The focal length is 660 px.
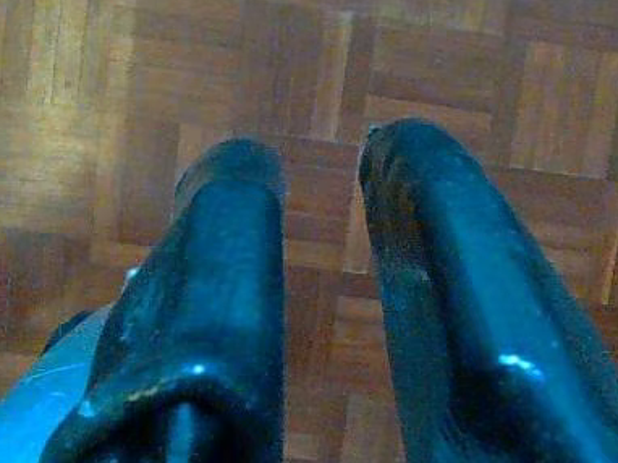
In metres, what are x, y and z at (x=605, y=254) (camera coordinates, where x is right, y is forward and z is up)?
(0.326, 0.718, -0.026)

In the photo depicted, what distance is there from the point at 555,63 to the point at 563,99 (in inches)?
1.53

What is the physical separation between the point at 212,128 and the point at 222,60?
0.069m

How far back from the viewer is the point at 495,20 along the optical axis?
2.192 feet

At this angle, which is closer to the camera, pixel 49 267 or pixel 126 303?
pixel 126 303

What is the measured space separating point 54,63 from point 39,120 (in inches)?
2.32

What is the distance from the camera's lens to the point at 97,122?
26.04 inches

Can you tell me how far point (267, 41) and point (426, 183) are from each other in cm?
61.7

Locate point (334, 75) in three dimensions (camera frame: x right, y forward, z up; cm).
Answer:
(2.5, 66.7, 16.1)

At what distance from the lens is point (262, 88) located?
26.18 inches

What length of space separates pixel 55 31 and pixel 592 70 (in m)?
0.556

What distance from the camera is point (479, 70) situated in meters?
0.677

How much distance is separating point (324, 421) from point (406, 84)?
0.373 m

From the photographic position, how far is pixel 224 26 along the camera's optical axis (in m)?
0.652

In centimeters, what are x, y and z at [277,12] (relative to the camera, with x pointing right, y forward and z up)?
(-3.3, 65.3, 22.2)

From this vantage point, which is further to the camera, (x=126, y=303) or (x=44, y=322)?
(x=44, y=322)

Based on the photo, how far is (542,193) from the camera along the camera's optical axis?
0.704m

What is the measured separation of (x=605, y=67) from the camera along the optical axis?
0.683 metres

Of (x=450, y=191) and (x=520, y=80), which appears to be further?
(x=520, y=80)

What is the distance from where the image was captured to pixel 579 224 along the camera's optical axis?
2.334ft

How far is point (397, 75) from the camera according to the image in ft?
2.204
